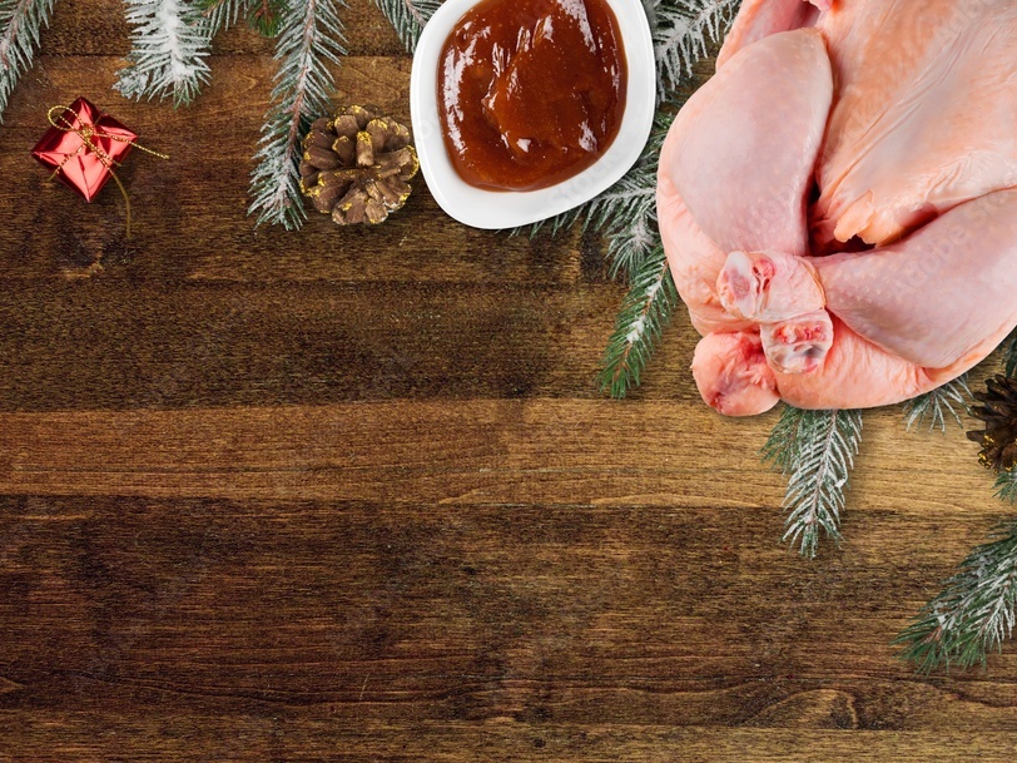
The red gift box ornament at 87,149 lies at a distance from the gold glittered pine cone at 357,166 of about 11.8 centimeters.
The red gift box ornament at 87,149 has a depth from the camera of 47.1 centimeters.
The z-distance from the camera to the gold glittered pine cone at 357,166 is 46.8 centimeters.
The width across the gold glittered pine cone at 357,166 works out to 4.9 centimeters.
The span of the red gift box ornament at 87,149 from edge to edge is 3.5 centimeters.
